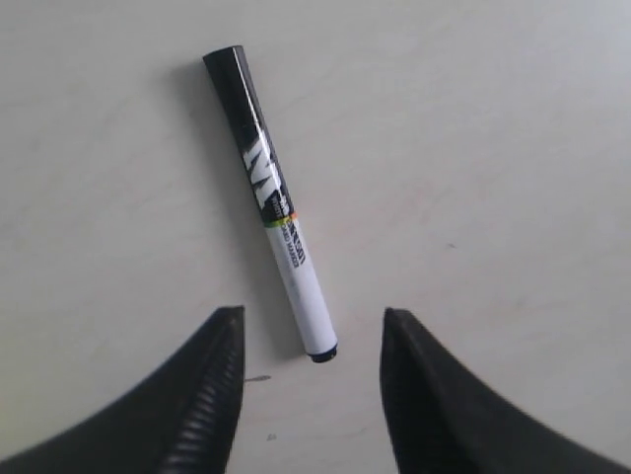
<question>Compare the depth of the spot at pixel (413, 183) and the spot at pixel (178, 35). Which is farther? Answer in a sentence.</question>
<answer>Comparing the spot at pixel (413, 183) with the spot at pixel (178, 35), the object at greater depth is the spot at pixel (413, 183).</answer>
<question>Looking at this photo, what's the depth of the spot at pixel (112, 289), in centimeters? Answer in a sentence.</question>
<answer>Looking through the camera, the spot at pixel (112, 289) is about 21 cm away.</answer>
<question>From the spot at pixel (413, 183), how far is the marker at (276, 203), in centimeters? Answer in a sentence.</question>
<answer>A string stretched from the spot at pixel (413, 183) to the marker at (276, 203) would measure 7 cm.</answer>
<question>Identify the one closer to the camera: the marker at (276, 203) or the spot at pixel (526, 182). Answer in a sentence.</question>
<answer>Of the marker at (276, 203) and the spot at pixel (526, 182), nearest the camera position is the marker at (276, 203).</answer>
